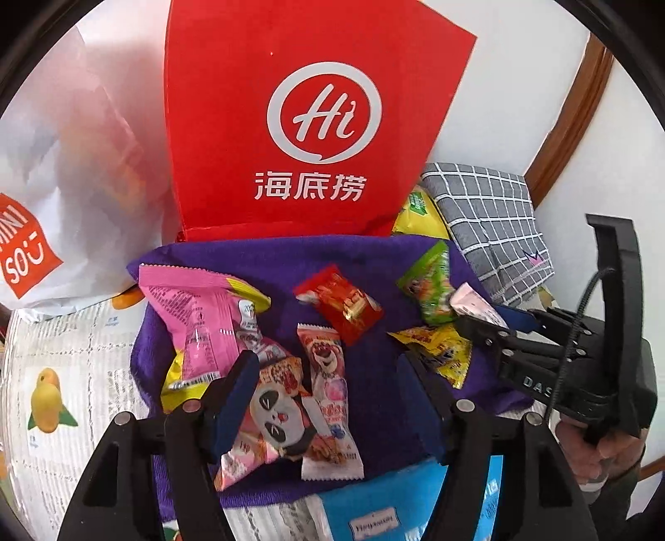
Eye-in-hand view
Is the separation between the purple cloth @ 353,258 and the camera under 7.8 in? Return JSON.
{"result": false}
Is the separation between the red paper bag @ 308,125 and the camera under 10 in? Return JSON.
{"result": true}
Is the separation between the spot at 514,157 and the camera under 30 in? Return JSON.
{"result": true}
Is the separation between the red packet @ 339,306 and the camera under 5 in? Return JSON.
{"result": false}
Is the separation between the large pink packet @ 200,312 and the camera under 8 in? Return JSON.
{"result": true}
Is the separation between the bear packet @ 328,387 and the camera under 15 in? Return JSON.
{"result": true}
